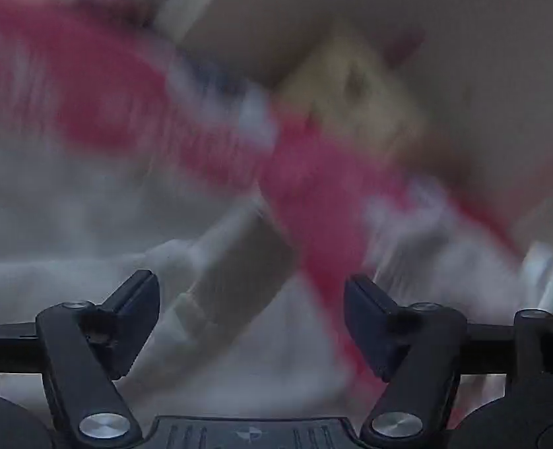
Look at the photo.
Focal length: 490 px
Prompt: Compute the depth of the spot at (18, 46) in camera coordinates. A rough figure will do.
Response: 453 millimeters.

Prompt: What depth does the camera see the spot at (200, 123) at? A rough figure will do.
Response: 651 millimeters.

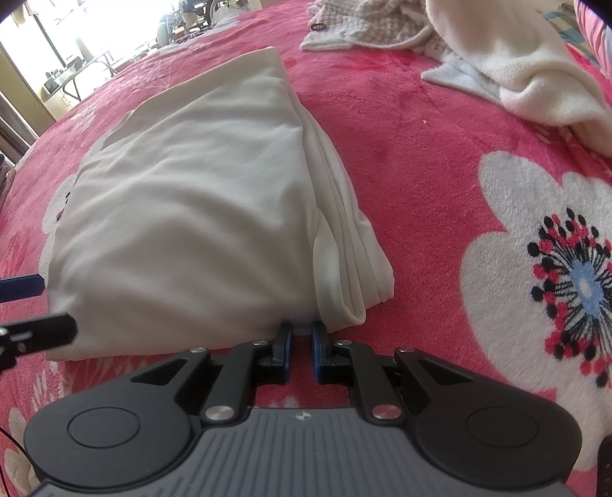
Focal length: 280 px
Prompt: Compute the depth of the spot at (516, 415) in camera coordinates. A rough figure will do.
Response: 49 millimeters.

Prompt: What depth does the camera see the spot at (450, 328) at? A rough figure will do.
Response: 143 millimeters.

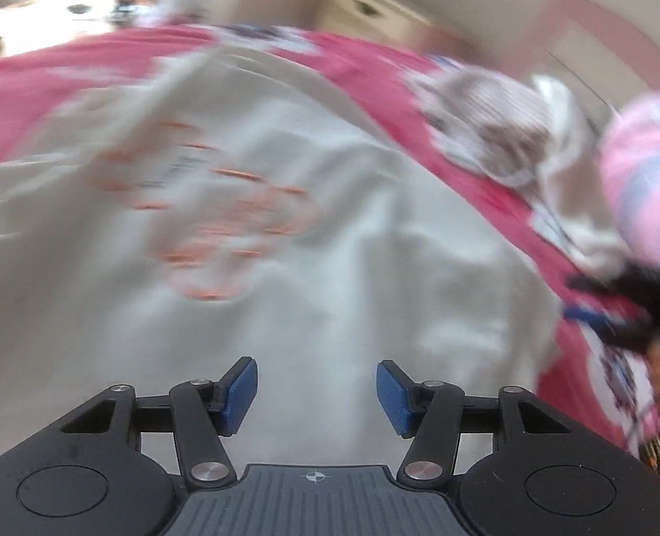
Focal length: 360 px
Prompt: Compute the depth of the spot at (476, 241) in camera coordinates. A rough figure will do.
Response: 345 millimeters.

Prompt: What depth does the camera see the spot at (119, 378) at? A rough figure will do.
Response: 178 millimeters.

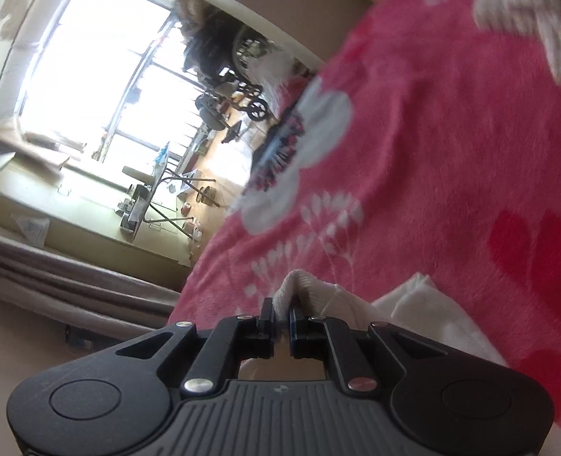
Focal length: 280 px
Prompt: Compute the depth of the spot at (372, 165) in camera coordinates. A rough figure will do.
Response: 206 millimeters.

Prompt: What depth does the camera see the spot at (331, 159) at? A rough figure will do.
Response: 249 millimeters.

